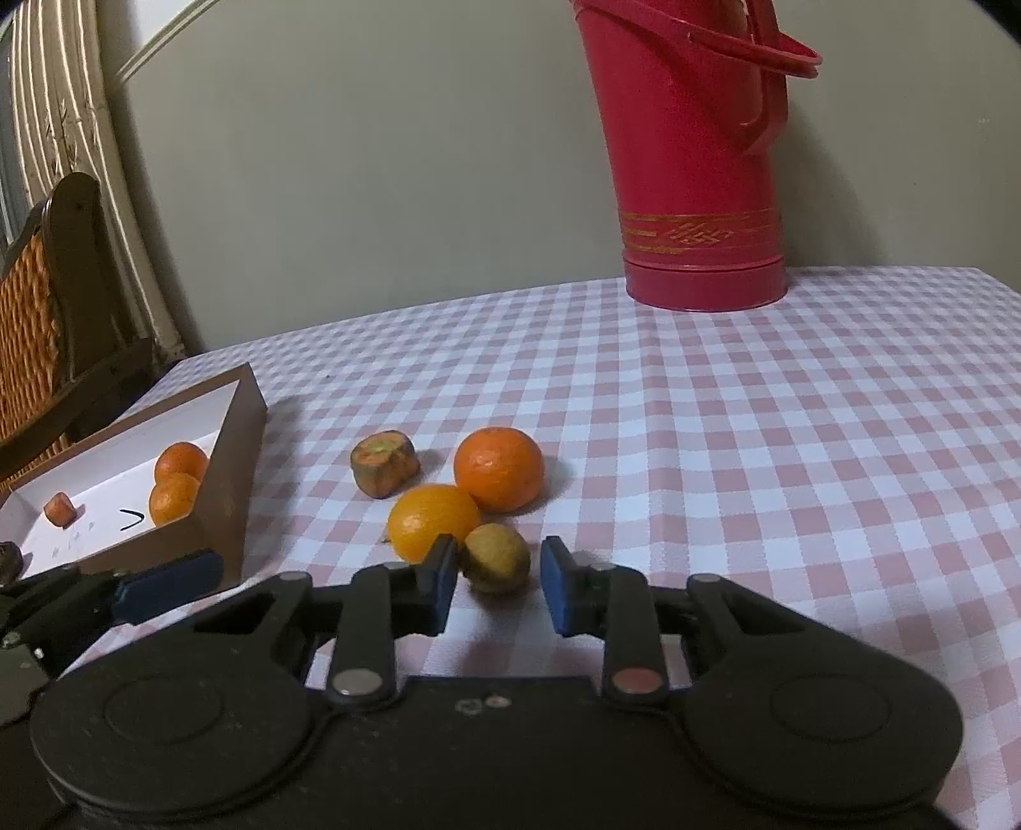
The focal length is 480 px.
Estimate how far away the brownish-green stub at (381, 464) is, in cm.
24.0
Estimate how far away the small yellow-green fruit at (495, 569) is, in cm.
16.4
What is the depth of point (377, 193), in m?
0.495
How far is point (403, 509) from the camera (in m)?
0.177
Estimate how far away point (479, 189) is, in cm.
47.0
